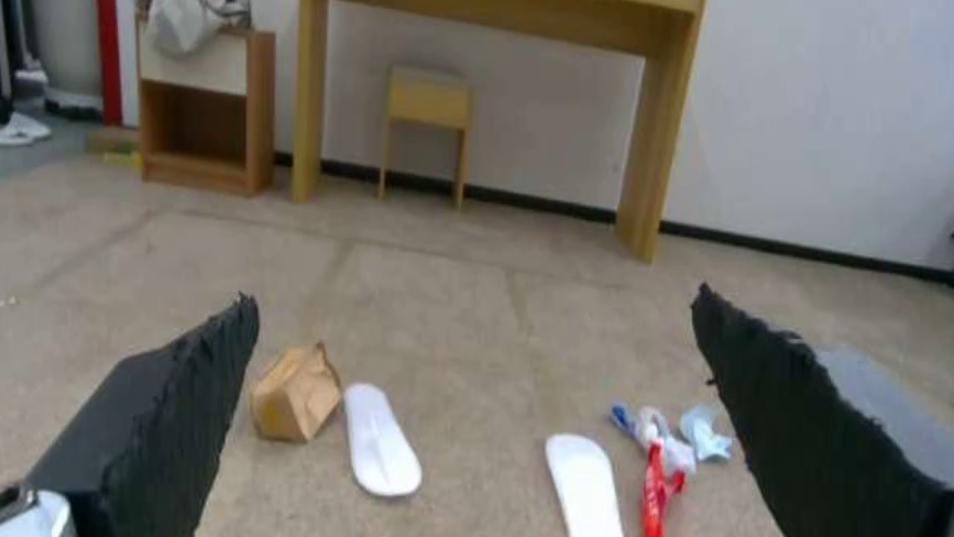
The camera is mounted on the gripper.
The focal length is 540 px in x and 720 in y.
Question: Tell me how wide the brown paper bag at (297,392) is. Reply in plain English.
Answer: 0.164m wide.

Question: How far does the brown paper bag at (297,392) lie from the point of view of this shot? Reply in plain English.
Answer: I'd estimate 0.894m.

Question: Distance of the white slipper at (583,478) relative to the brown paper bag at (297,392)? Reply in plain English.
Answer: Around 0.490m, point to point.

